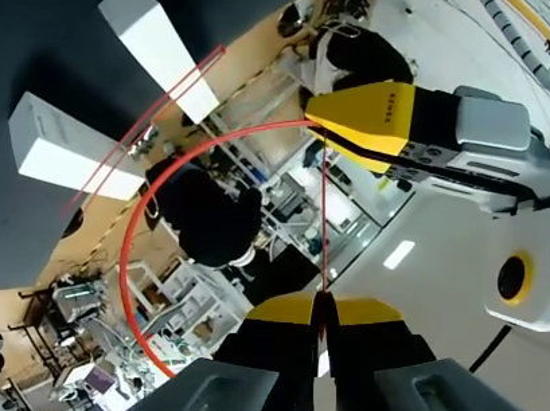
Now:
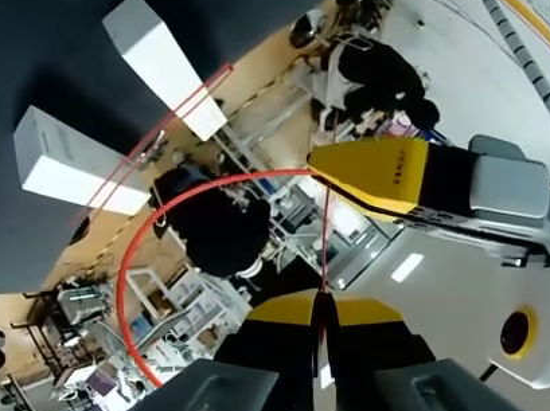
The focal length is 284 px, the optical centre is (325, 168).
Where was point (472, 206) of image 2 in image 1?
[459, 140]
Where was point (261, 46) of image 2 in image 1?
[252, 31]
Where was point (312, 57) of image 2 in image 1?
[300, 45]
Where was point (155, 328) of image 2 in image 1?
[150, 322]
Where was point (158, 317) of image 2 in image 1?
[153, 312]
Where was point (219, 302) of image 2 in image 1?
[213, 295]
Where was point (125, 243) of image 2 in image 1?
[119, 235]
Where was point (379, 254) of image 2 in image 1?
[371, 242]
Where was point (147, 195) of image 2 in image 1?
[141, 179]
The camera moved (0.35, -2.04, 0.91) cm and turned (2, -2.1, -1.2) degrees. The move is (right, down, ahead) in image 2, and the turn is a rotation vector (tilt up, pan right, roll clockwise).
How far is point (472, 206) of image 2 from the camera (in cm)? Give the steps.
Same point in image 1: (459, 140)
Lens distortion: too large to triangulate
Estimated depth ≈ 9.0 cm
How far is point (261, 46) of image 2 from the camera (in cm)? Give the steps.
Same point in image 1: (252, 31)
Lens distortion: too large to triangulate
Estimated depth ≈ 176.8 cm
